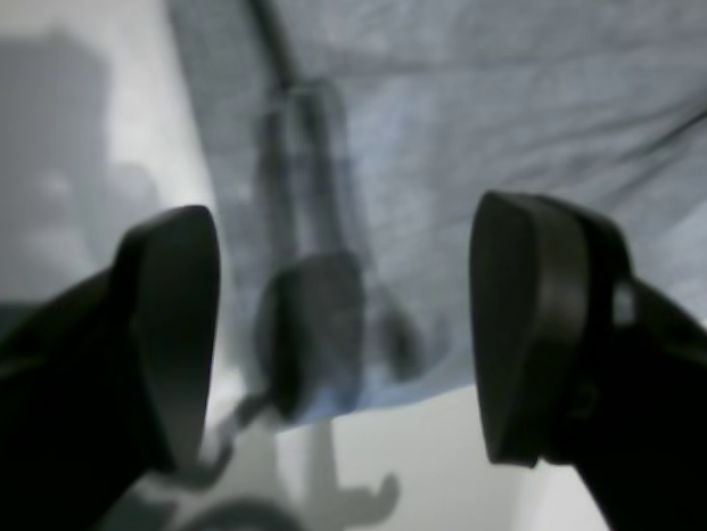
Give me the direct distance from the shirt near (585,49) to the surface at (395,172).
9 cm
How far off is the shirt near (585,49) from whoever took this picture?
24 cm
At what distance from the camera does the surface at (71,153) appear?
18 cm
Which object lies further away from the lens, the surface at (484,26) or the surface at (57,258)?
the surface at (484,26)
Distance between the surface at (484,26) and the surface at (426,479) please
16 cm
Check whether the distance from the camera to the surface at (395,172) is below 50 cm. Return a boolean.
true
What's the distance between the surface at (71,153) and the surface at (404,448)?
14 cm
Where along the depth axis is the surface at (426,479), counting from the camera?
22 cm
